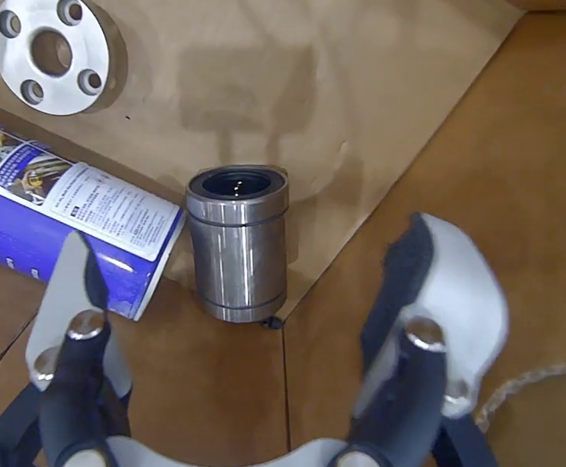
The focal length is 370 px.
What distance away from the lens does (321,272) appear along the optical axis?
0.764 ft

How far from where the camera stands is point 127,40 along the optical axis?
16.9cm

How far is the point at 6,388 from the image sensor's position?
131 mm

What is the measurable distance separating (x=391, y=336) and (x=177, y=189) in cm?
15.9

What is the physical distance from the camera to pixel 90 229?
0.502 feet

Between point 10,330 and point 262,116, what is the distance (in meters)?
0.159

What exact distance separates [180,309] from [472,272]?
175 mm

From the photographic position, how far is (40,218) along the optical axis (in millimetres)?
147

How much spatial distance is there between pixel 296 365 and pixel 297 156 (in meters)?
0.116

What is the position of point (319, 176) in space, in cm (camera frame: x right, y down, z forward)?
(1.9, -3.1, 20.7)

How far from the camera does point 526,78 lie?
0.146 meters

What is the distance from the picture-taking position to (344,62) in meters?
0.178

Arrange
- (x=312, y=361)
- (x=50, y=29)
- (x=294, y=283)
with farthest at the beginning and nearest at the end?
1. (x=294, y=283)
2. (x=312, y=361)
3. (x=50, y=29)

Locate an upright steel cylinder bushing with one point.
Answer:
[237, 244]

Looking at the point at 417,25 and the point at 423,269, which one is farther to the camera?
the point at 417,25

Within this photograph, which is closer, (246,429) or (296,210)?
(246,429)

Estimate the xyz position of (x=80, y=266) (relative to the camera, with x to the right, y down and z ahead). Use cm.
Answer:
(-5.8, 1.0, 9.7)

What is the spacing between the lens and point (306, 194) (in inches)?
8.34
